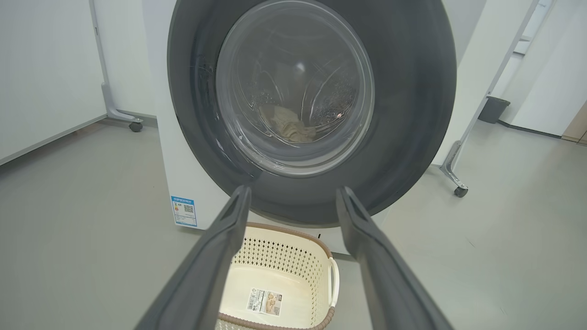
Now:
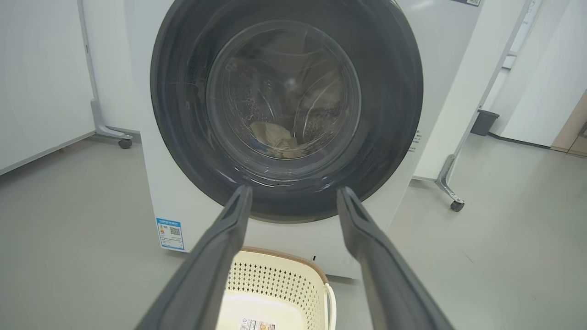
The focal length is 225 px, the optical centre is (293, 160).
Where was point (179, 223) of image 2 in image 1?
[192, 201]
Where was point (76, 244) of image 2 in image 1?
[95, 220]
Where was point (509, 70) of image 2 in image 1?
[522, 56]
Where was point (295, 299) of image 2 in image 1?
[301, 273]
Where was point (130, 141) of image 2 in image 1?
[140, 124]
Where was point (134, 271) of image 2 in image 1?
[150, 245]
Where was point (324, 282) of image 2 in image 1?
[329, 256]
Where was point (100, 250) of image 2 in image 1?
[118, 226]
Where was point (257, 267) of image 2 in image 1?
[266, 243]
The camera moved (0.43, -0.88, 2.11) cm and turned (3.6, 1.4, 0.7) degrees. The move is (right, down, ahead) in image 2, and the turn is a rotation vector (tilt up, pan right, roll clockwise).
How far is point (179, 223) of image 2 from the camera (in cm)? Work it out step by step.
Same point in image 1: (192, 201)
Lens distortion: small
Without the rotation = (192, 201) rotated by (-3.6, -1.4, -0.7) degrees = (184, 218)
Disparity in x = 184 − 179 = 5 px, too small to triangulate
Depth by eye ≈ 57.8 cm
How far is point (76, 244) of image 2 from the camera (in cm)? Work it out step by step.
Same point in image 1: (95, 220)
Lens distortion: too large to triangulate
Depth by eye ≈ 63.2 cm
